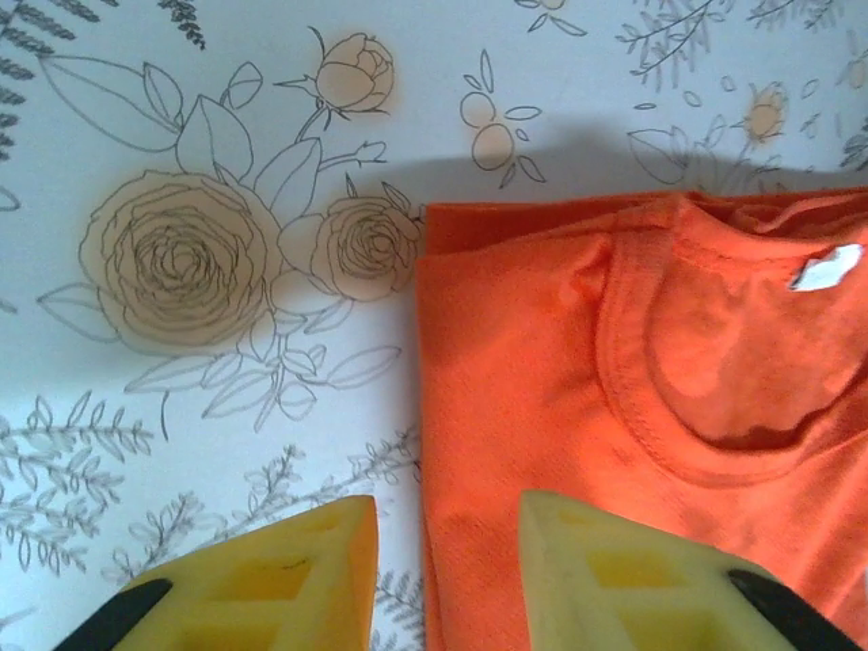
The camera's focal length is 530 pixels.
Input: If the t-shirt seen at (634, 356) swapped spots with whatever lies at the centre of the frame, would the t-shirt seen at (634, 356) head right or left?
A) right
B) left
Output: B
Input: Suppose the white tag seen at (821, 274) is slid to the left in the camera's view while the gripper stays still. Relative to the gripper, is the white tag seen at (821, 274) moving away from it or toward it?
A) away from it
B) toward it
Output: B
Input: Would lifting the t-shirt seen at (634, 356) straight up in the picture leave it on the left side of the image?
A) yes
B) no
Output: B
